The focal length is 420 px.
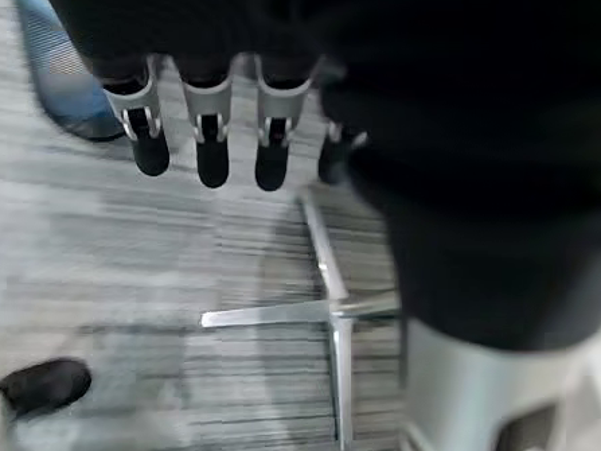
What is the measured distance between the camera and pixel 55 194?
1.871 feet

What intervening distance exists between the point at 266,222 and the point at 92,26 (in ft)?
2.043

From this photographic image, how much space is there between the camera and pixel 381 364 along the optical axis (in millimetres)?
756

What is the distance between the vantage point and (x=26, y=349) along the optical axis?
1.682 feet

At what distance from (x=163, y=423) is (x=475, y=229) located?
1.990 feet

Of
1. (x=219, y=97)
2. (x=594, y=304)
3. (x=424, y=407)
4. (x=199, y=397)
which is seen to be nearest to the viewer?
(x=594, y=304)

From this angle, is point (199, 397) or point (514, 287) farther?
point (199, 397)

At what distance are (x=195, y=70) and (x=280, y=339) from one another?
0.584 m

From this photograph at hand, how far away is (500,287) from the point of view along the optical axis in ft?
0.239

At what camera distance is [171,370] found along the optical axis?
58.3 cm

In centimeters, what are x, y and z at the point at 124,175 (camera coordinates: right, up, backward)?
(-26.4, 7.4, -61.9)

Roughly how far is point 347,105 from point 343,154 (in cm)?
3.9

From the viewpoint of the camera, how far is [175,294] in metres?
0.611

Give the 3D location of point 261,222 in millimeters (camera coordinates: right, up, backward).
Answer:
(-66, 4, -704)

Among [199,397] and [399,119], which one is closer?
[399,119]

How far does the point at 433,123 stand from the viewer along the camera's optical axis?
2.70 inches

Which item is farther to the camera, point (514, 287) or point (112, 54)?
point (112, 54)

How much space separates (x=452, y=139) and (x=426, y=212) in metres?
0.012

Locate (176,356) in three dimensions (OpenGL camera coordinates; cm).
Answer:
(-18.0, -19.0, -59.2)

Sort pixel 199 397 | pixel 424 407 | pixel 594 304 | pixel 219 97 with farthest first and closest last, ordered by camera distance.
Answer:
pixel 199 397
pixel 219 97
pixel 424 407
pixel 594 304

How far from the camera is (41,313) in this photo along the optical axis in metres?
0.529

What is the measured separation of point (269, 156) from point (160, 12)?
10.0 cm

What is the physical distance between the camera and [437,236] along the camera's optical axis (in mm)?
73
